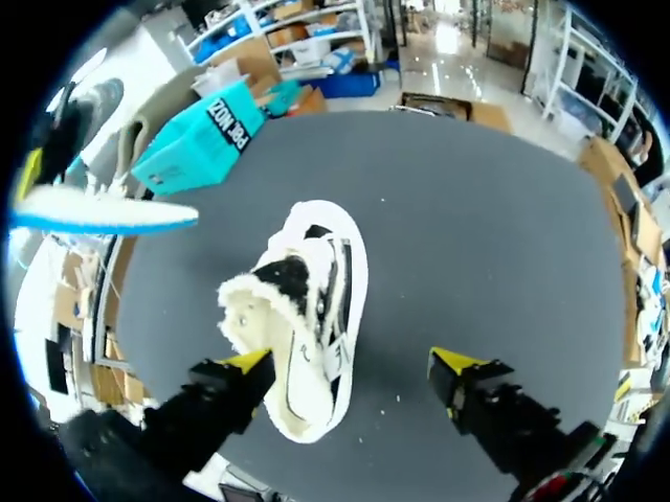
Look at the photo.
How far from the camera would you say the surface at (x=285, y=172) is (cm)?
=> 34.7 centimetres
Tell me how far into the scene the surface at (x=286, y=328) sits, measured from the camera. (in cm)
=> 21.5 centimetres
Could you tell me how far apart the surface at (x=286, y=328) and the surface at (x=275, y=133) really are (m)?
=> 0.428 metres
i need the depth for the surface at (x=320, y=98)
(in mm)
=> 1505 millimetres
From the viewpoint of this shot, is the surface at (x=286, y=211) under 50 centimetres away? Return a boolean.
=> true
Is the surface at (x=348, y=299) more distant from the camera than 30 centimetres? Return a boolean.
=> false
